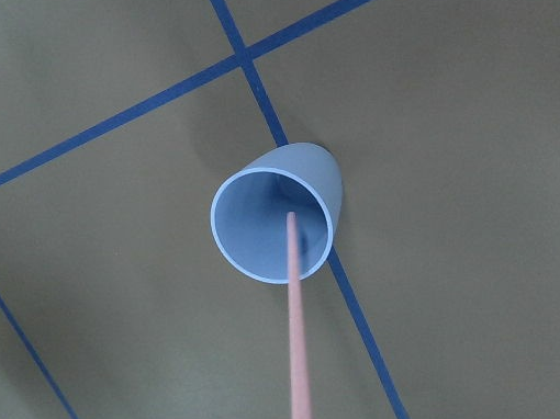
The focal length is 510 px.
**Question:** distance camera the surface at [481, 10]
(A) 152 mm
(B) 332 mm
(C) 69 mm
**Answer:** (B) 332 mm

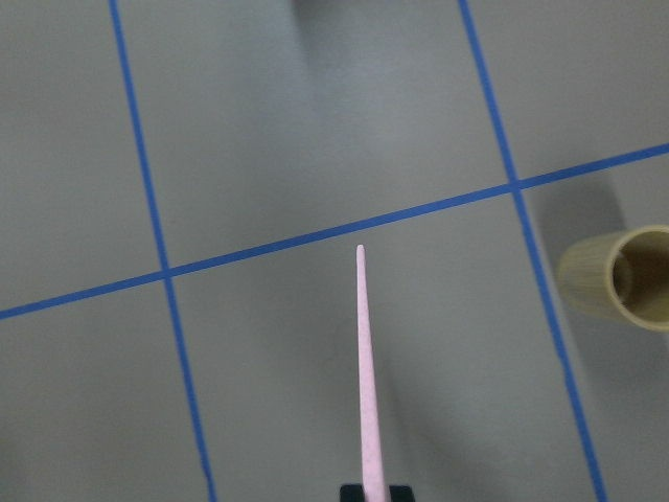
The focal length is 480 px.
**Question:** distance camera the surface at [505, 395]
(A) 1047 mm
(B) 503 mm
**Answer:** (B) 503 mm

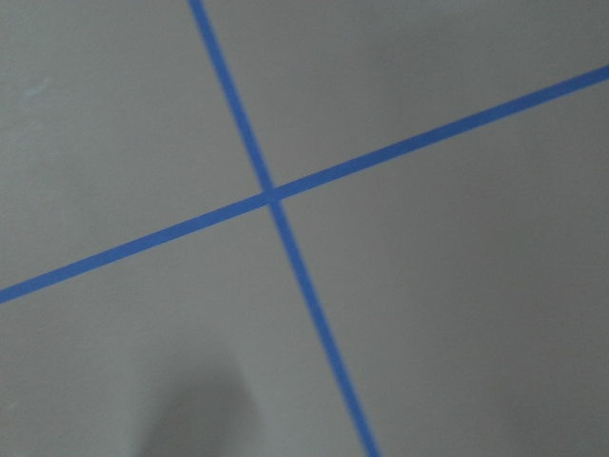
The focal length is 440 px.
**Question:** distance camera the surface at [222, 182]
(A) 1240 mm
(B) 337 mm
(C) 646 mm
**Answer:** (B) 337 mm

